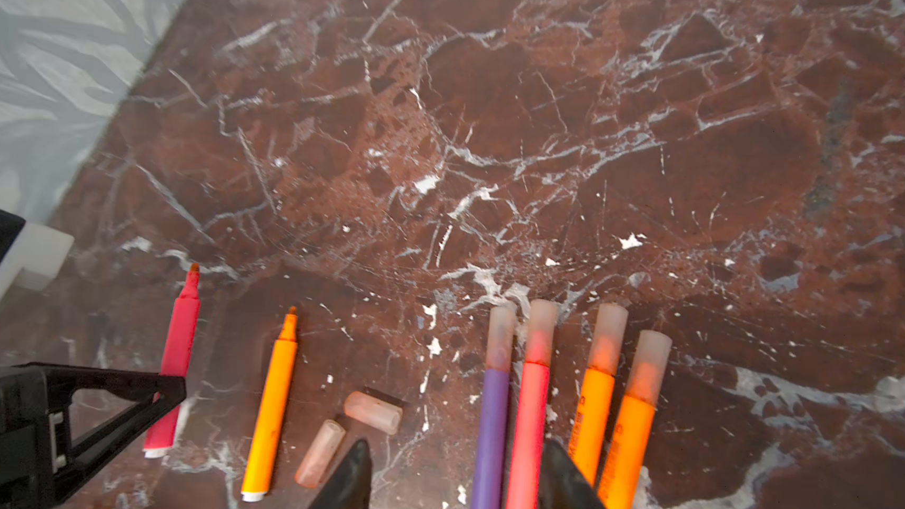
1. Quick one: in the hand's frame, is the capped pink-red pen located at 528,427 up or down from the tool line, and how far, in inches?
Down: 3.2 in
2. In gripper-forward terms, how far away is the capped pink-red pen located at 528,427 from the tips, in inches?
About 2.8 in
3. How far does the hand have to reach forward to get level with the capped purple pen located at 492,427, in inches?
About 3.0 in
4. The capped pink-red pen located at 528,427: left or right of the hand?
Right
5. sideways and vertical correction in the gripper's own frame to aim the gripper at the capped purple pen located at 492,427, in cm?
Right: 2.5 cm, down: 8.6 cm
